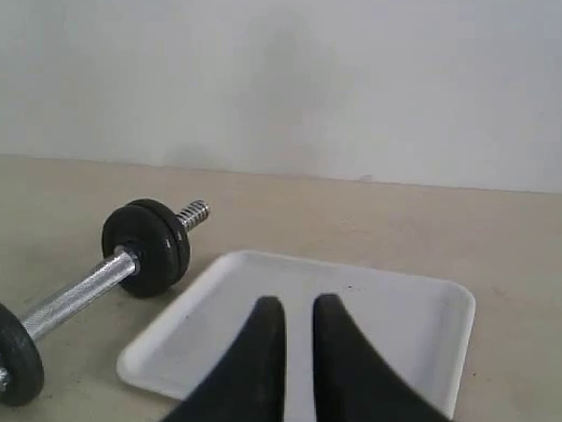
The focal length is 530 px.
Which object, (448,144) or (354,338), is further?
(448,144)

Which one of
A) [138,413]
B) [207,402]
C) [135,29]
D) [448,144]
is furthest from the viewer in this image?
[135,29]

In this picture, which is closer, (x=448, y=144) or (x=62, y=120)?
(x=448, y=144)

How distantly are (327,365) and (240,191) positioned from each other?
0.648 m

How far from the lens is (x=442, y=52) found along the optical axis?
0.591m

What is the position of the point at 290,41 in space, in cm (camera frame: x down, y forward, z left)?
(-21.3, 66.1, -1.2)

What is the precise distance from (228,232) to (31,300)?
21.3cm

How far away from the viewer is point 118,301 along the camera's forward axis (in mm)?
531

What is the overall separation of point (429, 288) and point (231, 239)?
23.9 centimetres

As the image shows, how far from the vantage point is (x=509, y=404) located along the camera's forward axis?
1.183 feet

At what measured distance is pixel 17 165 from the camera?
0.945 metres

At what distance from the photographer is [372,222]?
0.610 meters

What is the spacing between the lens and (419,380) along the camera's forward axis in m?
0.388

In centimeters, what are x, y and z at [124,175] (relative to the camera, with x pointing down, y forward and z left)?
(-5.6, 84.3, 24.5)

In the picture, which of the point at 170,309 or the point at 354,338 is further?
the point at 170,309

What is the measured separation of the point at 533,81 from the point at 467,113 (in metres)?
0.077

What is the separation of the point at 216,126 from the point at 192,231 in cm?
19.4

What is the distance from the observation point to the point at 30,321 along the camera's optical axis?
0.424m

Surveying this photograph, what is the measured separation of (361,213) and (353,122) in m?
0.124

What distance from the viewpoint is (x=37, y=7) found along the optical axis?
31.66 inches

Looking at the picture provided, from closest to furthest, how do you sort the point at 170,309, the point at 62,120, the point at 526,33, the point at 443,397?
the point at 443,397, the point at 170,309, the point at 526,33, the point at 62,120

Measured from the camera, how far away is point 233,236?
0.621 metres

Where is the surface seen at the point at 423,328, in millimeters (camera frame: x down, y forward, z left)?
(96, 437, -117)
